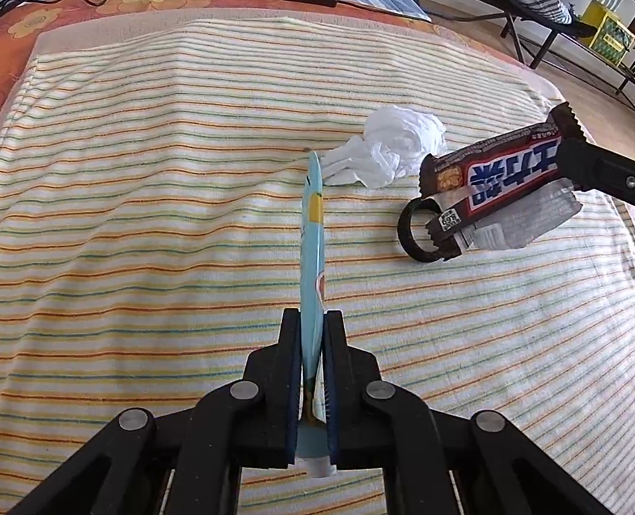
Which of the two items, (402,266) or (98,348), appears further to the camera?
(402,266)

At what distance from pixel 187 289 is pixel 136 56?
0.611 ft

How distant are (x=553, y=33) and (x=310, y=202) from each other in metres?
1.840

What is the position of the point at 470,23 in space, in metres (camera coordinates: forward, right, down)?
(1.411, 0.796, -1.176)

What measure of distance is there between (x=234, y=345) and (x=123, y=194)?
9.4 cm

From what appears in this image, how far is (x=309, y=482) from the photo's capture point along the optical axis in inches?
4.82

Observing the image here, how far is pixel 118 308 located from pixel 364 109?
0.199 metres

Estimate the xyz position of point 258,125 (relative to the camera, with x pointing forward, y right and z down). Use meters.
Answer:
(0.200, -0.035, -0.078)

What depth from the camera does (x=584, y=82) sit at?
5.157ft

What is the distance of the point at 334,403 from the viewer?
3.16 inches

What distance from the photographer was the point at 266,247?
16.5 cm

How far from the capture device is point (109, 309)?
0.432 feet

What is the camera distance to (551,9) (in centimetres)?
67.5

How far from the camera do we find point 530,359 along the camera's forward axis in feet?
0.572

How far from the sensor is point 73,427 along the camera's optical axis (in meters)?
0.106

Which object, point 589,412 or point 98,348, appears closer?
point 98,348

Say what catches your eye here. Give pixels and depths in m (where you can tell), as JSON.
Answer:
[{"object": "black ring", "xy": [415, 229]}, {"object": "crumpled white tissue", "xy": [392, 149], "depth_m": 0.185}, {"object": "brown chocolate bar wrapper", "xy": [499, 174], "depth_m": 0.140}, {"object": "striped towel", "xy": [134, 224], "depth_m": 0.152}, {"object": "crinkled clear wrapper", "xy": [530, 215]}, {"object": "light blue packet", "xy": [312, 235], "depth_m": 0.115}]

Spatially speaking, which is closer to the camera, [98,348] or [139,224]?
[98,348]
